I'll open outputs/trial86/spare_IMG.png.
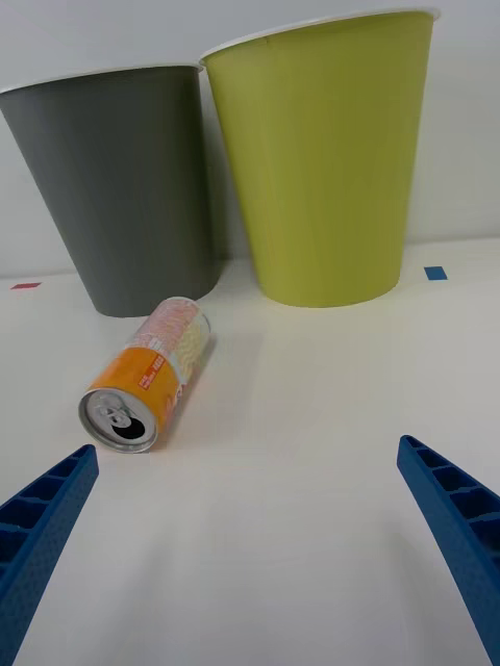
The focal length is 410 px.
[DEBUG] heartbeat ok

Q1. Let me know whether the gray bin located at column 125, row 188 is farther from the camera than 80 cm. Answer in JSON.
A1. {"estimate": false}

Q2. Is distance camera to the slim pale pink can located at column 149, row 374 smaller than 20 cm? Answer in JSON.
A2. {"estimate": false}

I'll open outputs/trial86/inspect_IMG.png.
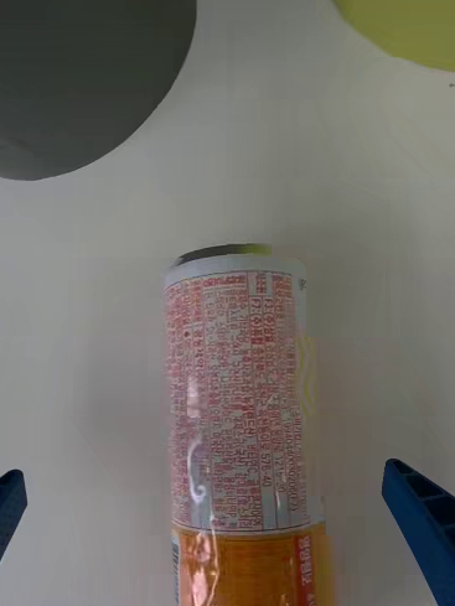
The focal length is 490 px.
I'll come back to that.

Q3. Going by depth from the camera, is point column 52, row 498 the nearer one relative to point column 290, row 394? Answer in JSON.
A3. {"estimate": false}

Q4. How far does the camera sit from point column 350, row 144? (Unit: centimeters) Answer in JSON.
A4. {"estimate_cm": 20.4}

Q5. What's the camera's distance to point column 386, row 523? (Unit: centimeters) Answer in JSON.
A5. {"estimate_cm": 17.2}

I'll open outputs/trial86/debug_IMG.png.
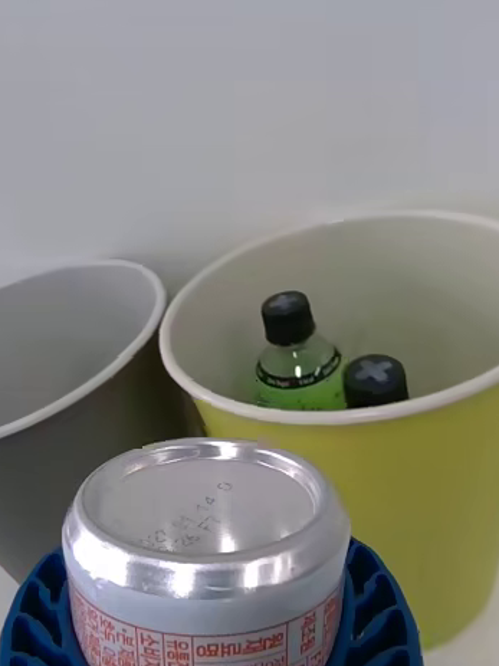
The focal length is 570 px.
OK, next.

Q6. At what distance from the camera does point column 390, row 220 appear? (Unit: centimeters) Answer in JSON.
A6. {"estimate_cm": 36.1}

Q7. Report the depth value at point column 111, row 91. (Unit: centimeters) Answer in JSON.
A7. {"estimate_cm": 35.6}

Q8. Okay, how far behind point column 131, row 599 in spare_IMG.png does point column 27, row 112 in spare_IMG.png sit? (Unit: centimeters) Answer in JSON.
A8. {"estimate_cm": 16.2}

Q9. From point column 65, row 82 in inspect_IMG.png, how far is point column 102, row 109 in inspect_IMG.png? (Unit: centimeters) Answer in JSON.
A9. {"estimate_cm": 2.4}

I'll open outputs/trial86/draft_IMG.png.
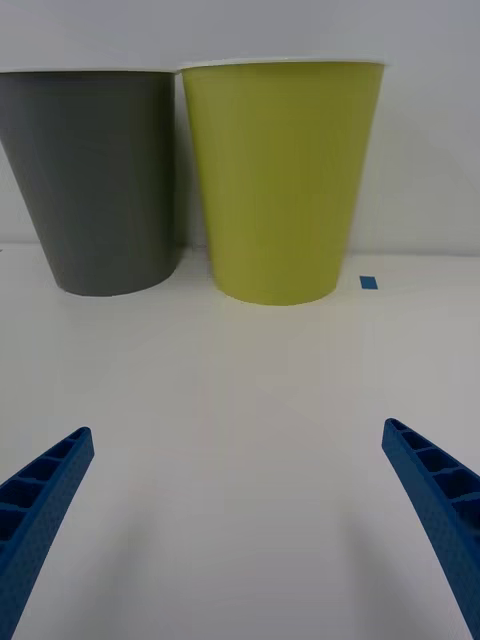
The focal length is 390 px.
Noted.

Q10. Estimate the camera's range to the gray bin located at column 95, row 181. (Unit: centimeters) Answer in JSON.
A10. {"estimate_cm": 38.9}

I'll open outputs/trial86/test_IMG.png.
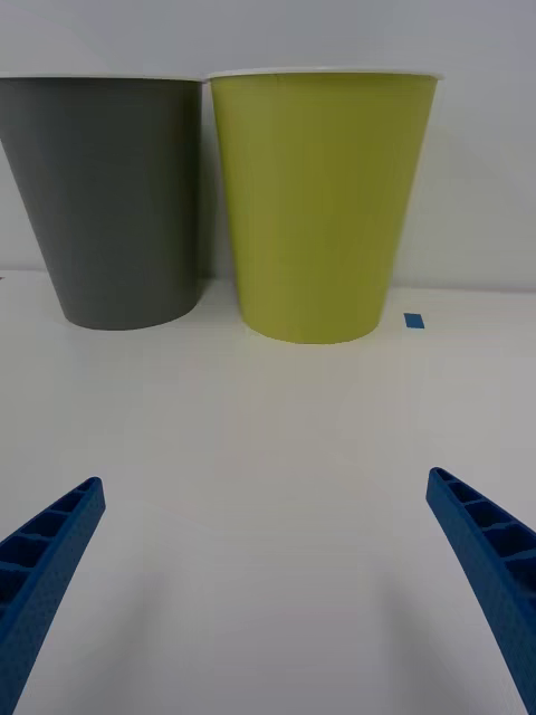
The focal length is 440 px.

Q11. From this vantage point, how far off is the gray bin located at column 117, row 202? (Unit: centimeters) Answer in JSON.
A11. {"estimate_cm": 38.9}

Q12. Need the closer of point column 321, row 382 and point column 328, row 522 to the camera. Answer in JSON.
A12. {"estimate": "point column 328, row 522"}

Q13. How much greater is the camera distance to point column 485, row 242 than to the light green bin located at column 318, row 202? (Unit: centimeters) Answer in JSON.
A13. {"estimate_cm": 18.0}

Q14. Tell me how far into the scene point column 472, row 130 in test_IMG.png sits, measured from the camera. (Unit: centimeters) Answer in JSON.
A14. {"estimate_cm": 47.5}

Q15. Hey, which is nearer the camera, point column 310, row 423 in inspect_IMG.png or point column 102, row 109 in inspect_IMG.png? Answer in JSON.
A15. {"estimate": "point column 310, row 423 in inspect_IMG.png"}

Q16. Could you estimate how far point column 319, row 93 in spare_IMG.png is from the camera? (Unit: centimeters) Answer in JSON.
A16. {"estimate_cm": 30.1}

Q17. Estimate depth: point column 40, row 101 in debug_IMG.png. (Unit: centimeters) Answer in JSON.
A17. {"estimate_cm": 36.3}

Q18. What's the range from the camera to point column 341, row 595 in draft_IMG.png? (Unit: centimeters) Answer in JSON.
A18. {"estimate_cm": 18.5}

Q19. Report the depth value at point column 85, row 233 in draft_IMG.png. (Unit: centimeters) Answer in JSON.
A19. {"estimate_cm": 41.8}

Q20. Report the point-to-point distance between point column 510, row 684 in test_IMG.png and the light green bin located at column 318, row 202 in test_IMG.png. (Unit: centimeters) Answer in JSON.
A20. {"estimate_cm": 32.2}

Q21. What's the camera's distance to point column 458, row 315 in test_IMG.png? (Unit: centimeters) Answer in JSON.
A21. {"estimate_cm": 49.6}

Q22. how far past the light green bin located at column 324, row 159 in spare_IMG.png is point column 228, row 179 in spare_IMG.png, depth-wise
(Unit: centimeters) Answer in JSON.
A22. {"estimate_cm": 18.9}

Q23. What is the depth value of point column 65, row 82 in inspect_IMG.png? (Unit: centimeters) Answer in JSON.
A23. {"estimate_cm": 18.5}

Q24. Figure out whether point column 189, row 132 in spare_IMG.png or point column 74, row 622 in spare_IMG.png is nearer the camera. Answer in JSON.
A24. {"estimate": "point column 74, row 622 in spare_IMG.png"}

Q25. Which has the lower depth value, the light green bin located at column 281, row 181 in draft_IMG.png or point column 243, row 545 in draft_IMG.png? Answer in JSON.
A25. {"estimate": "point column 243, row 545 in draft_IMG.png"}

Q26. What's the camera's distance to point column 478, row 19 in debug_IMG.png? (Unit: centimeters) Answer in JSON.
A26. {"estimate_cm": 31.9}

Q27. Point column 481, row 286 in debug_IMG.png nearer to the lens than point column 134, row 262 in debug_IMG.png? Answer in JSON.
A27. {"estimate": true}

